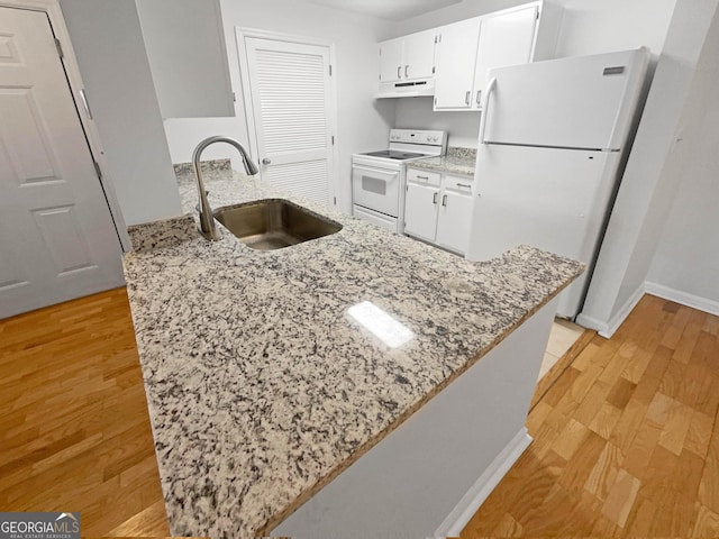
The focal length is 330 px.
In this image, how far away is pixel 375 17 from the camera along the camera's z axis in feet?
11.4

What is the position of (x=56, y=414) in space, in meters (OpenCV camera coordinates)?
(-1.48, 0.71, 1.62)

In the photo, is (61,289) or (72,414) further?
(61,289)

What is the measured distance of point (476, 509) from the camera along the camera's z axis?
1211mm

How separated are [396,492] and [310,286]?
0.55 m

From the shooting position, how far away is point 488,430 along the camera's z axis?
110cm

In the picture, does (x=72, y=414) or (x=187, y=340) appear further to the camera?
(x=72, y=414)

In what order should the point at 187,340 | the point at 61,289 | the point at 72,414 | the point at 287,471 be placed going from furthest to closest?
the point at 61,289
the point at 72,414
the point at 187,340
the point at 287,471

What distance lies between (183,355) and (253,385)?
0.61 ft

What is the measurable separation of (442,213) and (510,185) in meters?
0.93

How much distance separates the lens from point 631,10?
219cm

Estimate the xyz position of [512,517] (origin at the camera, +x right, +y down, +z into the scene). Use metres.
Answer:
(0.56, 0.90, 1.20)

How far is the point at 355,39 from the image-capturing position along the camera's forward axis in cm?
341

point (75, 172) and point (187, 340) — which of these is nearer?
point (187, 340)

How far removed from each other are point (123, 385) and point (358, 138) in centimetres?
322

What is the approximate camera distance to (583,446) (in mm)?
1438

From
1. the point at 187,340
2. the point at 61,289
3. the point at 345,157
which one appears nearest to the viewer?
the point at 187,340

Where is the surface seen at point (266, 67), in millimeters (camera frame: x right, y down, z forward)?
(-830, -1806, 2953)

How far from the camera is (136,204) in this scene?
1.04 m

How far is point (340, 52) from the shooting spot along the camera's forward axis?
11.0 feet

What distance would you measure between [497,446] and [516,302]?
0.71 metres

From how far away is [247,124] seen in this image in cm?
300

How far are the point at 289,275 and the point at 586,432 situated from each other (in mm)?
1527
